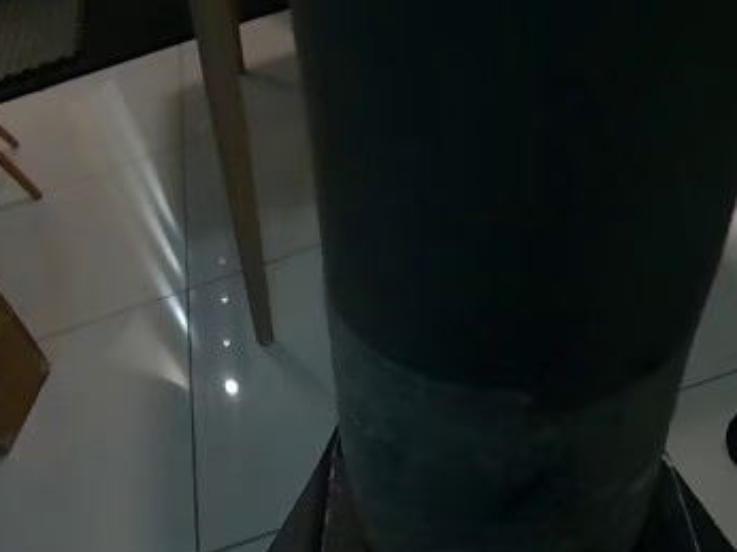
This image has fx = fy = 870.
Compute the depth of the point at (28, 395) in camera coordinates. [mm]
1337 mm
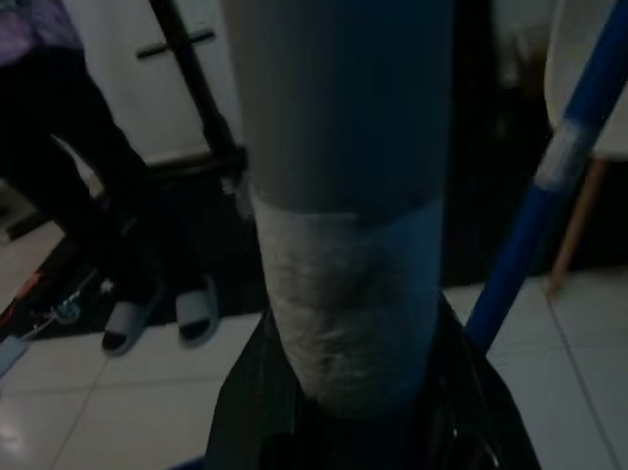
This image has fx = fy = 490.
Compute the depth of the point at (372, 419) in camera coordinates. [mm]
67 mm
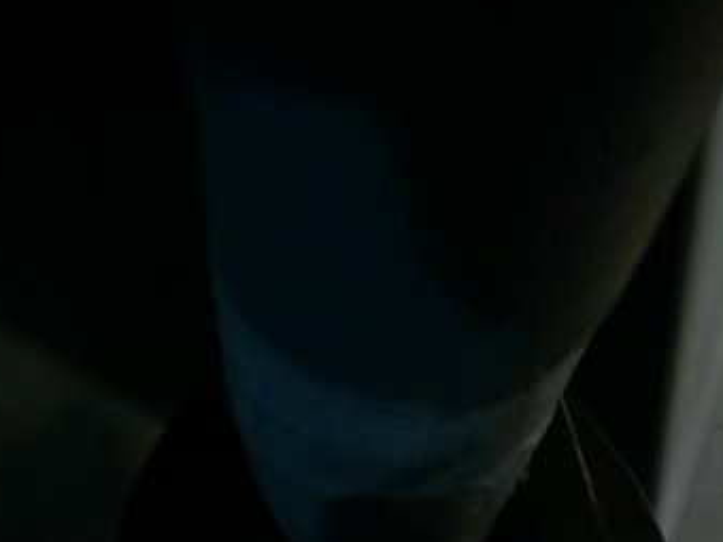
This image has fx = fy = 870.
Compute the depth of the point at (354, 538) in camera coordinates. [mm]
68 mm
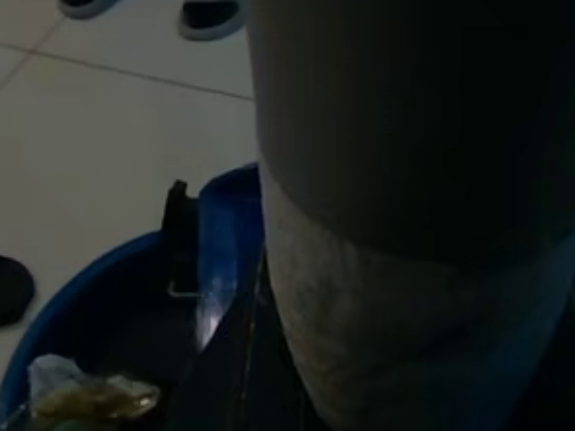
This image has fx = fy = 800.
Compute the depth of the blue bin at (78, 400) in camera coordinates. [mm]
605 mm
